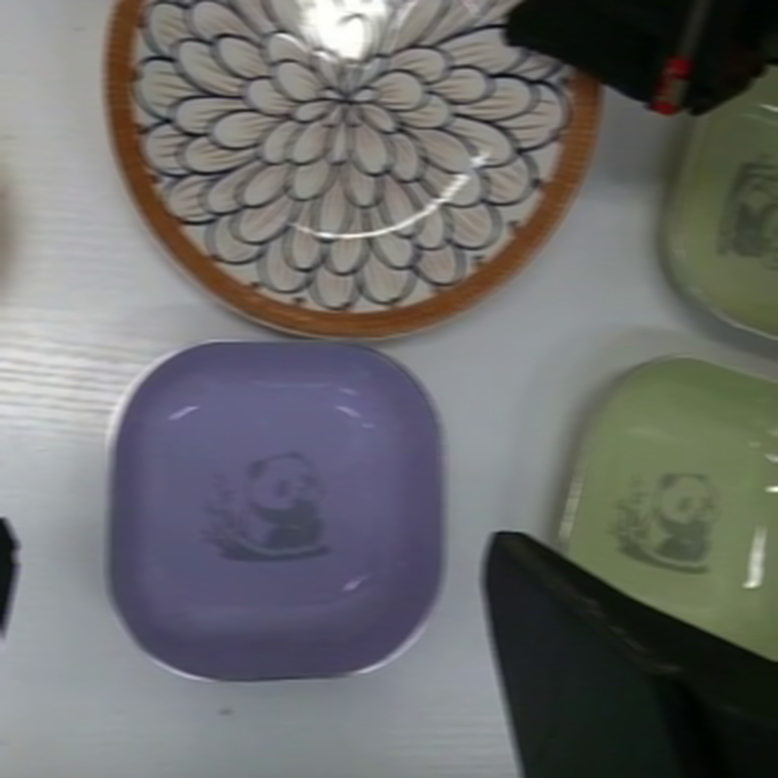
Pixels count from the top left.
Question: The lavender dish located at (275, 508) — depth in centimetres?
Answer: The lavender dish located at (275, 508) lies at roughly 40 cm from the camera.

